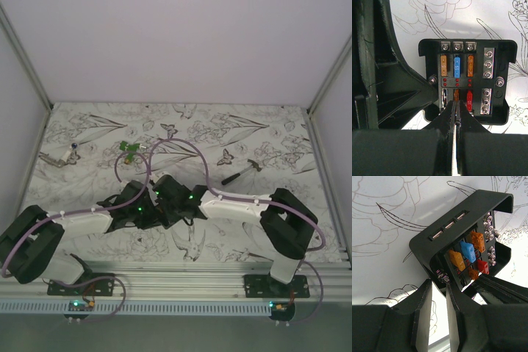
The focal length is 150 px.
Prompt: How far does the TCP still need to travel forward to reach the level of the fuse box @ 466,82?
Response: 17 mm.

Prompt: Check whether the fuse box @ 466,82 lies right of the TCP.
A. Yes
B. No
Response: A. Yes

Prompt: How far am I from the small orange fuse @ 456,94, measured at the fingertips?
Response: 11 mm.

